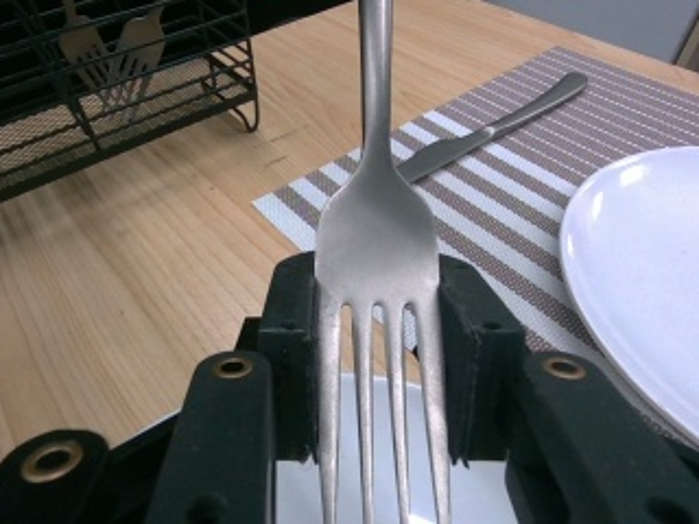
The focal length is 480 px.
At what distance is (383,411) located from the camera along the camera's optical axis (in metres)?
0.18

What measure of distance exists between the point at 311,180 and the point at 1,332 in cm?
17.5

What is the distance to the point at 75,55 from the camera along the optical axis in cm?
26.3

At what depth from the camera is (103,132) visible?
0.952 ft

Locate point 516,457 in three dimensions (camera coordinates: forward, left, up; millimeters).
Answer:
(73, -25, -30)

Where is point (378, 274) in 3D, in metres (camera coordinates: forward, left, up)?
(0.096, -0.006, -0.002)

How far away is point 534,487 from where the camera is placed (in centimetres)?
6.6

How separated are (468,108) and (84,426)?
0.969ft

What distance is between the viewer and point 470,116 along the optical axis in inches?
12.81

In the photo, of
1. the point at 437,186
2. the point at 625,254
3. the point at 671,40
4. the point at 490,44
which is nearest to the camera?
the point at 625,254

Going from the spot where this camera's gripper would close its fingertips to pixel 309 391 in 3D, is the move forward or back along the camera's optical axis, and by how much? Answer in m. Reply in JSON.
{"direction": "back", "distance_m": 0.036}

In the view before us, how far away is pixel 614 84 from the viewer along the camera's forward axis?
0.35m

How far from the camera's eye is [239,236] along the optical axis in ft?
0.82

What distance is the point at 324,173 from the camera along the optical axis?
0.29m

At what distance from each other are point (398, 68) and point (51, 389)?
31.9cm

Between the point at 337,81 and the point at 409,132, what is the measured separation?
8.6 centimetres

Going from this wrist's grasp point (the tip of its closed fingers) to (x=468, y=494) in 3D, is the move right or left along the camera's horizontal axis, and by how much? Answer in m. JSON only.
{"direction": "right", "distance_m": 0.033}

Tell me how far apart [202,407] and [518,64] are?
0.39 metres

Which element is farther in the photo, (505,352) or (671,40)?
(671,40)

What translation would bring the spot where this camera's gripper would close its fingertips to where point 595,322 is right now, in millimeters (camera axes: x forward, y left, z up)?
(79, -93, -18)

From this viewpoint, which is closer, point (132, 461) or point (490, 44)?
point (132, 461)

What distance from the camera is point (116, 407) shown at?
7.39 inches

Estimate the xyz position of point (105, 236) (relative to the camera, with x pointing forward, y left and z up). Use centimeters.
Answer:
(25.2, 13.3, 1.4)

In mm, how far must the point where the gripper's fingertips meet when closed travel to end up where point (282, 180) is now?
184

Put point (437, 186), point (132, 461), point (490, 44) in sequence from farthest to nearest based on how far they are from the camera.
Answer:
point (490, 44) > point (437, 186) > point (132, 461)

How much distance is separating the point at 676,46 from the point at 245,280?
1.44m

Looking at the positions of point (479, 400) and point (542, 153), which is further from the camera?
point (542, 153)
